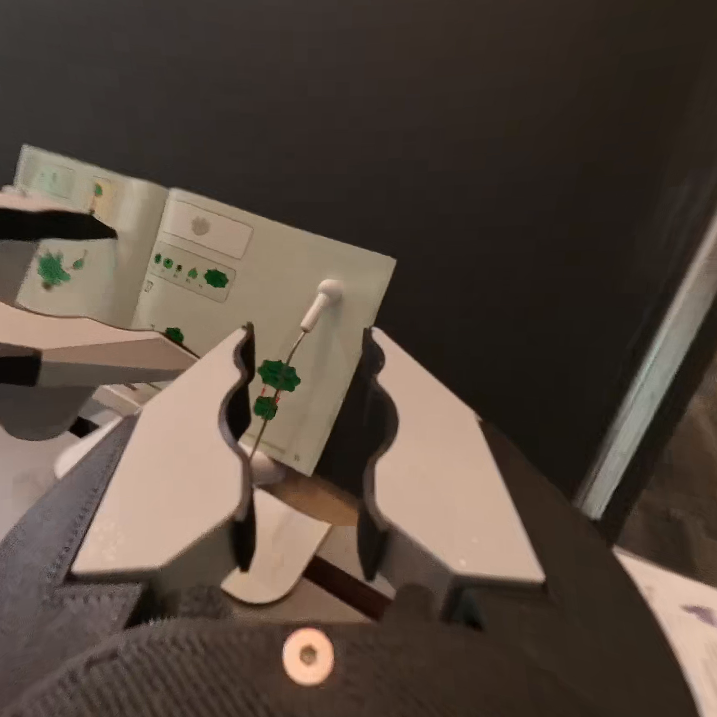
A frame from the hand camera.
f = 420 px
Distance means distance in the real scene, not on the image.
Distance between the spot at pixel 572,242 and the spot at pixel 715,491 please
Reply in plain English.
roughly 2065 mm

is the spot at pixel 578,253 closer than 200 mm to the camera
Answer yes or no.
Yes

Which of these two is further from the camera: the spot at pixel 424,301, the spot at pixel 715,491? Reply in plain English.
The spot at pixel 715,491 lies farther out.

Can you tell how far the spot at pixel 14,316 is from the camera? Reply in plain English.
Its depth is about 126 mm.

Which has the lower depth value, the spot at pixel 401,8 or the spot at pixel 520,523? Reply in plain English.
The spot at pixel 520,523 sits closer.

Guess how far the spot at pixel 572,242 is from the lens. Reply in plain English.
It's 157 mm away.

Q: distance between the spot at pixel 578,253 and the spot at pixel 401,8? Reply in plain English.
Looks like 121 mm.

